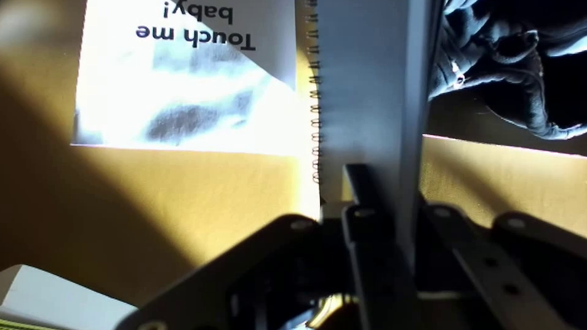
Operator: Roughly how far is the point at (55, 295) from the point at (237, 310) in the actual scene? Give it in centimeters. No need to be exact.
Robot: Around 37 centimeters.
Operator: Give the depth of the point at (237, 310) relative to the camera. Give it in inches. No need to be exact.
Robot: Around 4 inches.
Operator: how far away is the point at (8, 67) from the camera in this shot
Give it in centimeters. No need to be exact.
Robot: Around 48 centimeters.
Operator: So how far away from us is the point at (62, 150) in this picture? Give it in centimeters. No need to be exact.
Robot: Around 48 centimeters.
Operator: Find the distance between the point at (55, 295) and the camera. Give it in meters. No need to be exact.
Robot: Around 0.40 meters.
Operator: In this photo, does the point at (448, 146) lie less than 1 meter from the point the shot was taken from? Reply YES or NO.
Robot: YES.
